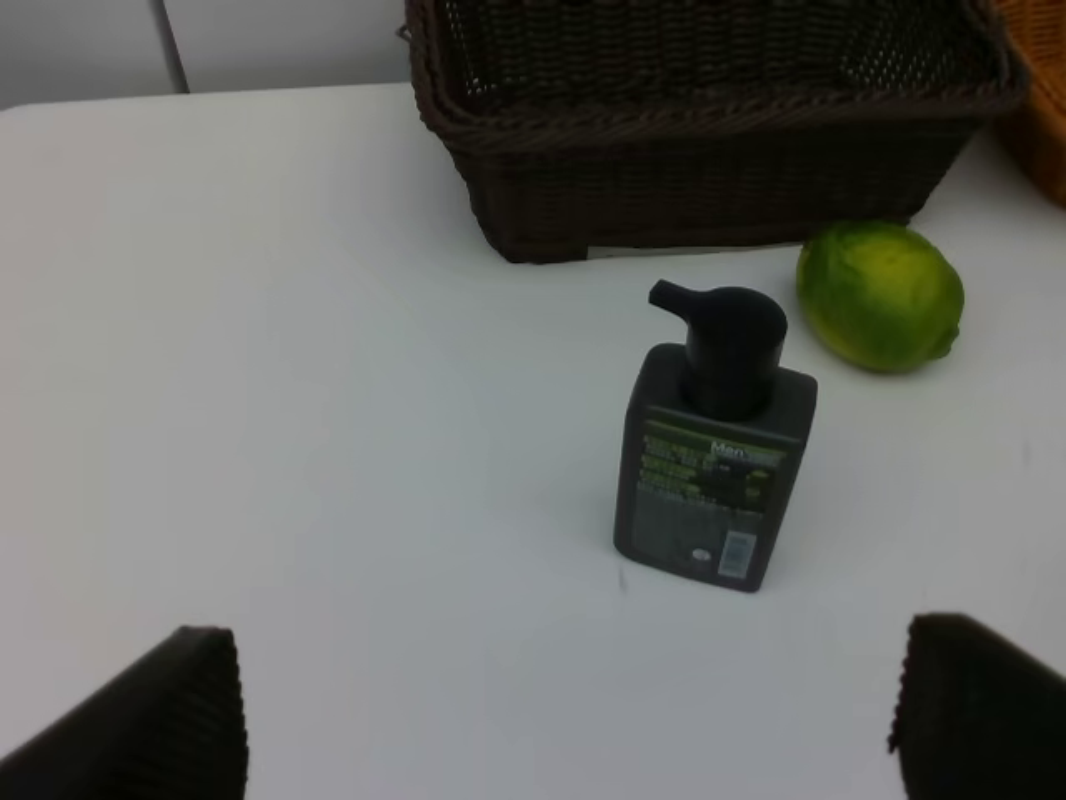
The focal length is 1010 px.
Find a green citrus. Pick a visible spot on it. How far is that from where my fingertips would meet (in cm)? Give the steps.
Where the fingertips would meet: at (570, 652), depth ≈ 12.4 cm
Green citrus: at (883, 299), depth ≈ 46.0 cm
Ahead = object depth − fingertip depth = 46.0 − 12.4 = 33.6 cm
Right of the fingertips ≈ 15.1 cm
Down from the fingertips ≈ -7.9 cm
Total distance = √(ahead² + right² + down²) = √(33.6² + 15.1² + (-7.9)²) = 37.7 cm
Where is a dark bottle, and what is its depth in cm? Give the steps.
Location: (720, 420)
Edge pixels: (626, 417), (803, 451)
Size in the image = √((803 − 626)² + (451 − 417)²) = 180 px
Physical size ≈ 6.1 cm
Depth = focal length × physical size / size in the image = 1010 × 6.1 / 180 = 34.2 cm
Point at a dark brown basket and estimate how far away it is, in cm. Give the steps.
Location: (602, 124)
Edge pixels: (433, 130), (973, 130)
Size in the image = 973 − 433 = 540 px
Physical size ≈ 25.8 cm
Depth = focal length × physical size / size in the image = 1010 × 25.8 / 540 = 48.3 cm
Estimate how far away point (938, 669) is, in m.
0.11
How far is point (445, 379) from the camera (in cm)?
48.7
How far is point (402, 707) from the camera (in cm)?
38.0
